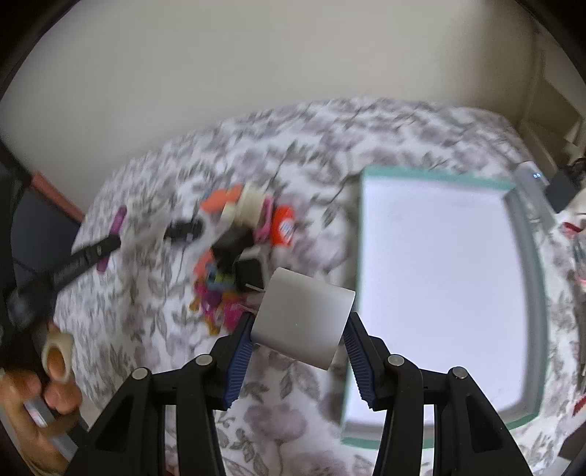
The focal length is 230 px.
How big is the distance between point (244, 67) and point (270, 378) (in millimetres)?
552

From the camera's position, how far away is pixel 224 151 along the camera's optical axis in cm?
39.3

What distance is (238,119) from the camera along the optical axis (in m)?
0.441

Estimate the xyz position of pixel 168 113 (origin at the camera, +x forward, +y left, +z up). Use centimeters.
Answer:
(44.3, 34.6, 39.0)

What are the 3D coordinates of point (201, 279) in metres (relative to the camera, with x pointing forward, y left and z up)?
(0.249, 0.112, -0.025)

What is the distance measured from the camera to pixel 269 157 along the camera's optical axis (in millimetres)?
343

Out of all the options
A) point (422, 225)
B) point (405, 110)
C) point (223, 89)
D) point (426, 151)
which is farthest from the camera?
point (223, 89)

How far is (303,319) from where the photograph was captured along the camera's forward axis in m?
0.103

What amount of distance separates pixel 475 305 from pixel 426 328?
63mm

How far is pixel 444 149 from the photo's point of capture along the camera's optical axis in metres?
0.270

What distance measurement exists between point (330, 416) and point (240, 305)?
0.142 meters

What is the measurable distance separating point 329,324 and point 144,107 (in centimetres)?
70.6

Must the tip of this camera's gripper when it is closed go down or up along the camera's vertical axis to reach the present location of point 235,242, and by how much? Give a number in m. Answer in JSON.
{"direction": "up", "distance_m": 0.052}

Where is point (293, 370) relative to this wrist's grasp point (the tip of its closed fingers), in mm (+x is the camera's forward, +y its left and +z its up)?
(75, 5, -75)

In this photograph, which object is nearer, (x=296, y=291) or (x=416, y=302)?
(x=296, y=291)

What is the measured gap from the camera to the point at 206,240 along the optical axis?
0.304m

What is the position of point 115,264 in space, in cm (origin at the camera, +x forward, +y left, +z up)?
(35.0, 37.1, -1.3)

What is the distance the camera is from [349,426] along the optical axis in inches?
6.49

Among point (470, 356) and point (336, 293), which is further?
point (470, 356)

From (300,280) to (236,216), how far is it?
0.536ft

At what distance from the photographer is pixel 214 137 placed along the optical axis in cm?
43.4

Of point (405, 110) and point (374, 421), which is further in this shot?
point (405, 110)

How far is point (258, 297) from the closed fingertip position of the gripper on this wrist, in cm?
9.5

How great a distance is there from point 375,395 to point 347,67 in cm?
50.6

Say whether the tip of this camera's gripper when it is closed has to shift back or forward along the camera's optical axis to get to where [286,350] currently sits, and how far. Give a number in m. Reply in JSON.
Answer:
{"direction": "back", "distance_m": 0.028}

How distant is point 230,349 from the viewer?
0.283ft

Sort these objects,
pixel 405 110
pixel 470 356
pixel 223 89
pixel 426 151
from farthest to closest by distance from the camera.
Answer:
1. pixel 223 89
2. pixel 405 110
3. pixel 426 151
4. pixel 470 356
